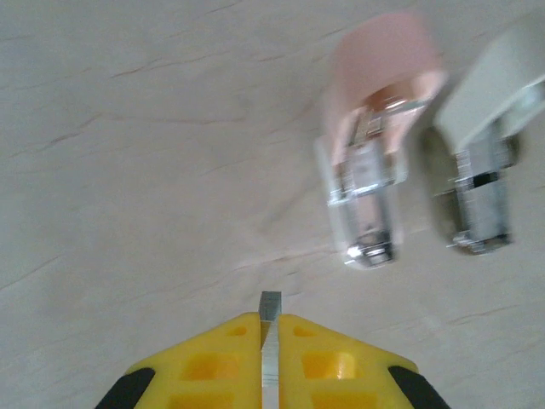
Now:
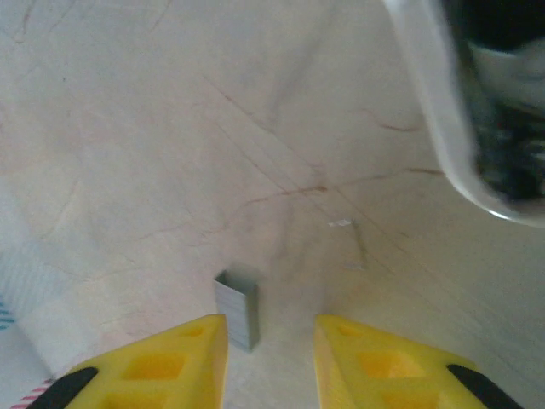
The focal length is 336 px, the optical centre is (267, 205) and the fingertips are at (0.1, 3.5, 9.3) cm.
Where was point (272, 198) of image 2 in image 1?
[253, 266]
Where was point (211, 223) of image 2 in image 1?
[209, 280]
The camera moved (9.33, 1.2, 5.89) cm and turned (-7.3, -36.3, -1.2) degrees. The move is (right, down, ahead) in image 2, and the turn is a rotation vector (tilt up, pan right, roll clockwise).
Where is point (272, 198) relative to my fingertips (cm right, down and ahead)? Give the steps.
Match in image 1: (253, 266)
Lens distortion: small
With the camera's turn undone = (253, 266) rotated by (7.3, 36.3, 1.2) degrees = (490, 231)
Parallax in x = 490 − 272 = 218 px
Pixels from centre = 490 − 267 = 223 px
Depth = (focal length × move right − pixels from centre × move ahead) ÷ parallax = (336 × 9.33 − 223 × 5.89) ÷ 218 = (3134.88 − 1313.47) ÷ 218 = 1821.41 ÷ 218 = 8.4 cm
Right of the camera = (x − centre x) × depth ÷ focal length = (272 − 267) × 8.4 ÷ 336 = 0.1 cm
Down from the camera = (y − centre y) × depth ÷ focal length = (198 − 205) × 8.4 ÷ 336 = -0.2 cm
From the fingertips = (right, down, depth) − fingertips = (0.1, -0.2, 8.4) − (0.1, 3.5, 9.3) = (0.0, -3.7, -0.9) cm
If I closed now, would that point be between the fingertips? no
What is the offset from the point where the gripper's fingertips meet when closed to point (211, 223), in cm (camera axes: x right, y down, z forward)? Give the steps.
Match in image 1: (209, 280)
Lens distortion: small
With the camera's turn undone = (209, 280) rotated by (7.3, 36.3, 1.2) degrees = (432, 241)
Parallax in x = 432 − 211 = 221 px
Pixels from centre = 432 − 267 = 165 px
Depth = (focal length × move right − pixels from centre × move ahead) ÷ parallax = (336 × 9.33 − 165 × 5.89) ÷ 221 = (3134.88 − 971.85) ÷ 221 = 2163.03 ÷ 221 = 9.8 cm
Right of the camera = (x − centre x) × depth ÷ focal length = (211 − 267) × 9.8 ÷ 336 = -1.6 cm
Down from the camera = (y − centre y) × depth ÷ focal length = (223 − 205) × 9.8 ÷ 336 = 0.5 cm
From the fingertips = (right, down, depth) − fingertips = (-1.6, 0.5, 9.8) − (0.1, 3.5, 9.3) = (-1.7, -3.0, 0.5) cm
If I closed now, would that point be between the fingertips? no
